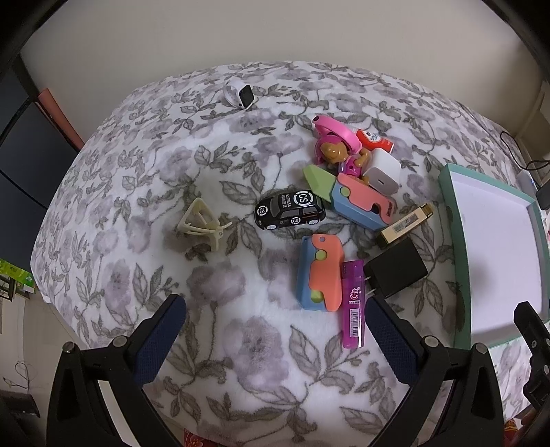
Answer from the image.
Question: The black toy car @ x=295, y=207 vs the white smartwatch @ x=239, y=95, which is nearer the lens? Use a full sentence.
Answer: Comparing how far the black toy car @ x=295, y=207 and the white smartwatch @ x=239, y=95 are from the camera, the nearer is the black toy car.

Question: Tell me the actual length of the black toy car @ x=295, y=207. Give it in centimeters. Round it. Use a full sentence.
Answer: Measured end to end, the black toy car @ x=295, y=207 is approximately 7 cm.

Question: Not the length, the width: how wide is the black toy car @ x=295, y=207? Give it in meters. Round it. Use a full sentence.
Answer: The physical width of the black toy car @ x=295, y=207 comes out to 0.03 m.

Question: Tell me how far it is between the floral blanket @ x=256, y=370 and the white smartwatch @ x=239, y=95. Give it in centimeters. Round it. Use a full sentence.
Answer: Taking depth into account, the floral blanket @ x=256, y=370 and the white smartwatch @ x=239, y=95 are 37 cm apart.

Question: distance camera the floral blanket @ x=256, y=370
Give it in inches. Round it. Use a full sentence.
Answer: The z-distance from the camera to the floral blanket @ x=256, y=370 is 7 in.

